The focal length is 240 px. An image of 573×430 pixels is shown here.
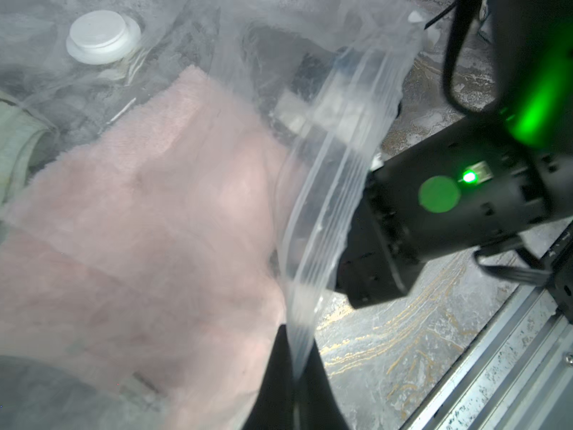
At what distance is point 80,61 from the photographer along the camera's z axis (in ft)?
0.64

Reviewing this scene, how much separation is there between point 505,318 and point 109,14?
1.425ft

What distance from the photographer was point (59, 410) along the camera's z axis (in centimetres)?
16.7

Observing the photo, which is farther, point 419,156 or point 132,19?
point 132,19

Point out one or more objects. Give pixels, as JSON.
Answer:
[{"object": "bag", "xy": [226, 48]}, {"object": "zip strip", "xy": [316, 208]}]

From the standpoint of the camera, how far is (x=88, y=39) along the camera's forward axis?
0.19 m

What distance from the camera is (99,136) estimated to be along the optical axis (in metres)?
0.18

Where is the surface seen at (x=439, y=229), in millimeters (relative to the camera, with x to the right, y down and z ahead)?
(67, 6, 102)

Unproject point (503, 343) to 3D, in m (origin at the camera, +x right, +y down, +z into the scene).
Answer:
(0.209, 0.115, 0.225)

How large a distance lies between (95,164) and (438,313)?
301 mm

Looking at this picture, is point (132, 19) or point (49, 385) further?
point (132, 19)

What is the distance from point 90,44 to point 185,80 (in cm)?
7.3

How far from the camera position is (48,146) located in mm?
184

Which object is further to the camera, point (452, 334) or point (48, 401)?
point (452, 334)

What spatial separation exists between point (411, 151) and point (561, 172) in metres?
0.05

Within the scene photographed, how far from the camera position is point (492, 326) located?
8.88 inches

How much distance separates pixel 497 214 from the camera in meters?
0.09

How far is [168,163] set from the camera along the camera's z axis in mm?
179
